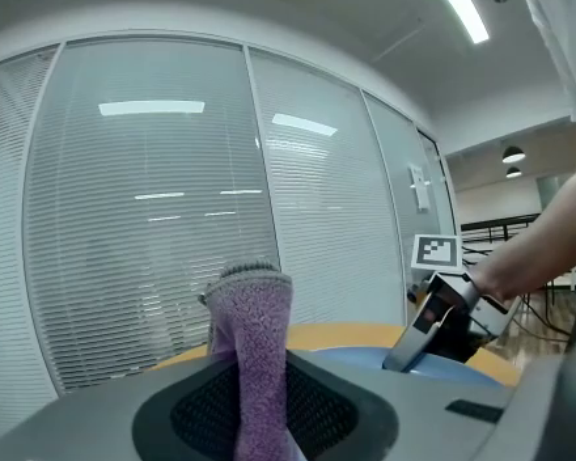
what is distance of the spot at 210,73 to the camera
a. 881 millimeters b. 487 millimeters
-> a
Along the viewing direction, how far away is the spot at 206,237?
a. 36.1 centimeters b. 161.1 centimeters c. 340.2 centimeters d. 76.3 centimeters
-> d
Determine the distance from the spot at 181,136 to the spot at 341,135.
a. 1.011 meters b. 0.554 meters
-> a
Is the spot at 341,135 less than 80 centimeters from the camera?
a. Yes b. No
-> b
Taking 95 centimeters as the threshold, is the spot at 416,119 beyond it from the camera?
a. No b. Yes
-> b
